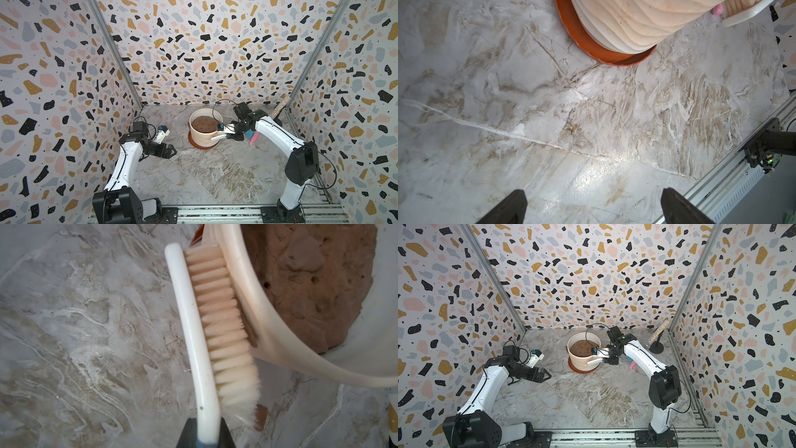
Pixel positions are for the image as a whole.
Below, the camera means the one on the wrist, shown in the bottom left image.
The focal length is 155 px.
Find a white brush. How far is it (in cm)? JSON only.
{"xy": [192, 324], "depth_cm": 7.0}
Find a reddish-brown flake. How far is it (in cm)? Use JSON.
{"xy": [261, 417], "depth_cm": 26.3}
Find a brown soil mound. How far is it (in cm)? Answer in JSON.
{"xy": [312, 271], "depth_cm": 15.0}
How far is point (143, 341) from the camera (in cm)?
23.0
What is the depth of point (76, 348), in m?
0.215
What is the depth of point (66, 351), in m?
0.213
